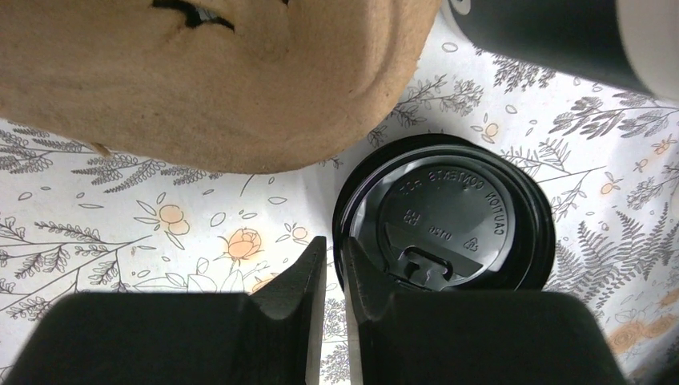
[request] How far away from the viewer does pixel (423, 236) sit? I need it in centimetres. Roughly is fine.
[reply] It's 15 cm away.
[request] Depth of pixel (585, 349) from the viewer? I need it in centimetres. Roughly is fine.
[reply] 3 cm or so.
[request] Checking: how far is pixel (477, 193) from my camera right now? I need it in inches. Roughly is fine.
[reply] Somewhere near 6 in.
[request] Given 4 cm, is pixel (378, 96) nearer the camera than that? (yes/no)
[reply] No
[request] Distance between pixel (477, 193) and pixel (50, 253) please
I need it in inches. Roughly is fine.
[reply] Close to 8 in.
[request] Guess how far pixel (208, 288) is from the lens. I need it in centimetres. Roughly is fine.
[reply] That's 19 cm.
